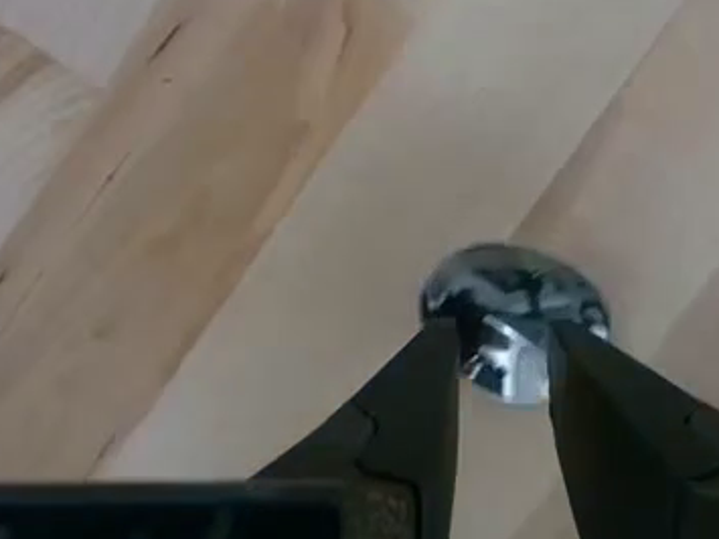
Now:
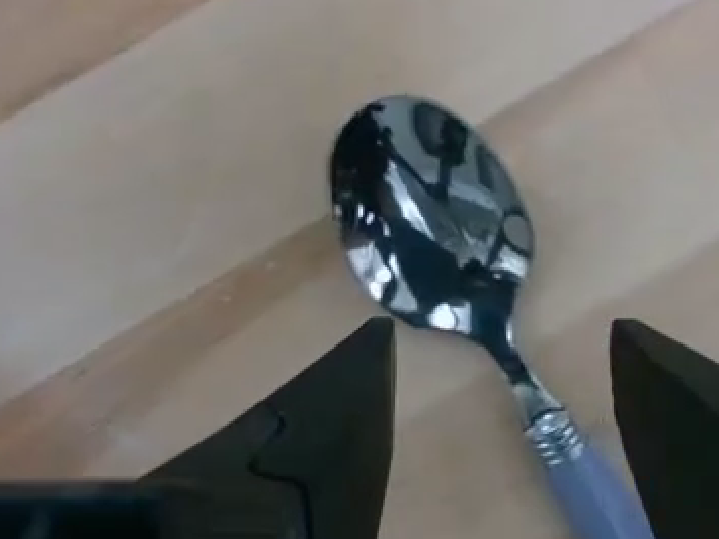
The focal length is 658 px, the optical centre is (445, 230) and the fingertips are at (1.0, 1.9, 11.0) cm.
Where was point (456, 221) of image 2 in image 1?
[548, 322]
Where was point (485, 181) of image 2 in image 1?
[558, 288]
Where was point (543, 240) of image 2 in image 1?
[610, 288]
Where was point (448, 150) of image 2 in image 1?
[526, 285]
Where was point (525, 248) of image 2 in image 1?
[600, 309]
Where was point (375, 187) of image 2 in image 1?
[478, 331]
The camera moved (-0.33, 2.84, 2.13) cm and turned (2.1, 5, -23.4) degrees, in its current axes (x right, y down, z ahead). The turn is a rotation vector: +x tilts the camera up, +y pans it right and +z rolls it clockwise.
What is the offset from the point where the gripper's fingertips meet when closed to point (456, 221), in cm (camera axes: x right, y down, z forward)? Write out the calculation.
Match in image 1: (548, 322)
Lens distortion: small
Corrected for the turn = (548, 322) rotated by (-2.1, -5, 23.4) degrees = (442, 367)
Disparity in y = 367 − 221 = 146 px
Pixels from centre = 367 − 230 = 137 px
Depth = (focal length × move down − pixels from centre × move ahead) ÷ disparity = (658 × 2.84 − 137 × 2.13) ÷ 146 = (1868.72 − 291.81) ÷ 146 = 1576.91 ÷ 146 = 10.8 cm
Right of the camera = (x − centre x) × depth ÷ focal length = (456 − 445) × 10.8 ÷ 658 = 0.2 cm
Down from the camera = (y − centre y) × depth ÷ focal length = (221 − 230) × 10.8 ÷ 658 = -0.1 cm
Offset = (right, down, depth) − fingertips = (0.2, -0.1, 10.8) − (1.0, 1.9, 11.0) = (-0.8, -2.0, -0.2) cm
Is that point where the fingertips would close? no
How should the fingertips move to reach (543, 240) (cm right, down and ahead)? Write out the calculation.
Match in image 1: (610, 288)
Lens distortion: small
Corrected for the turn = (610, 288) rotated by (-2.1, -5, 23.4) degrees = (512, 359)
Disparity in y = 359 − 240 = 119 px
Pixels from centre = 359 − 230 = 129 px
Depth = (focal length × move down − pixels from centre × move ahead) ÷ disparity = (658 × 2.84 − 129 × 2.13) ÷ 119 = (1868.72 − 274.77) ÷ 119 = 1593.95 ÷ 119 = 13.4 cm
Right of the camera = (x − centre x) × depth ÷ focal length = (543 − 445) × 13.4 ÷ 658 = 2.0 cm
Down from the camera = (y − centre y) × depth ÷ focal length = (240 − 230) × 13.4 ÷ 658 = 0.2 cm
Offset = (right, down, depth) − fingertips = (2.0, 0.2, 13.4) − (1.0, 1.9, 11.0) = (1.0, -1.7, 2.4) cm
Is that point where the fingertips would close? no
